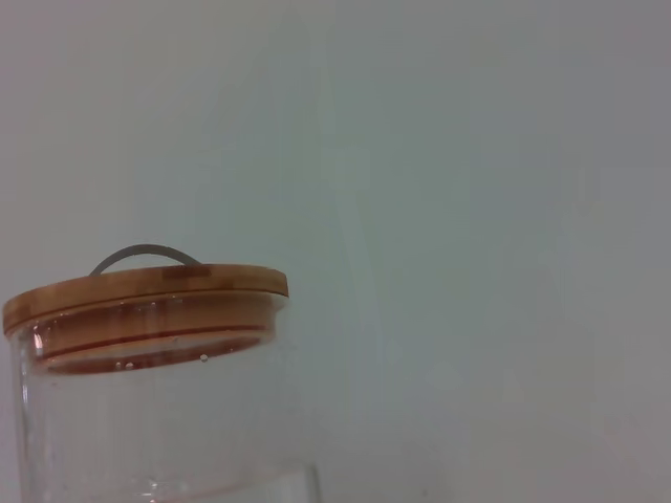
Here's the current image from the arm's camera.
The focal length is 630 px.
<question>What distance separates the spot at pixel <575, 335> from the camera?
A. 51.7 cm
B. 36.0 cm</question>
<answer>A.</answer>
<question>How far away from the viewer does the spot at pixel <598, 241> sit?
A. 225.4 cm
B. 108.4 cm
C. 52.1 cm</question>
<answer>C.</answer>
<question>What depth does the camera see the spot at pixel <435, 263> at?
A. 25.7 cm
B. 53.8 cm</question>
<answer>B.</answer>
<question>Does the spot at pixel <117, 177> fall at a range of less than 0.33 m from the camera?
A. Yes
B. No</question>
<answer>B.</answer>
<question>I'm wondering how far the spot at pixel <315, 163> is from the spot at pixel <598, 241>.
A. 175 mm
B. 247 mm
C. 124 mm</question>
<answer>B.</answer>
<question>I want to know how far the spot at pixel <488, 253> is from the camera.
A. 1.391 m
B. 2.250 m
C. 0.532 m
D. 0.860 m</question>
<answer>C.</answer>
